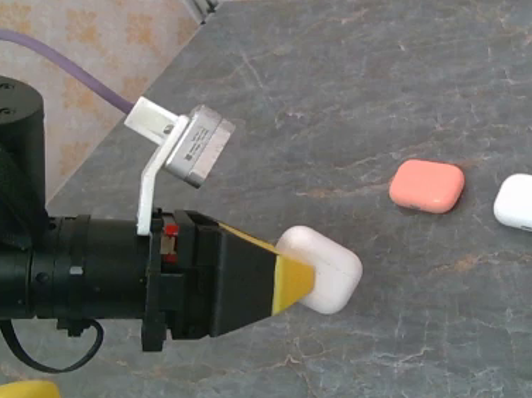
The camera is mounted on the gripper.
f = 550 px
> Before I do anything, I need to know how wide the pink case at pixel (425,185) is. No need to be exact. Spell it out.
six centimetres
> Find the depth of the pink case at pixel (425,185). No need to be exact. Spell it out.
forty-five centimetres
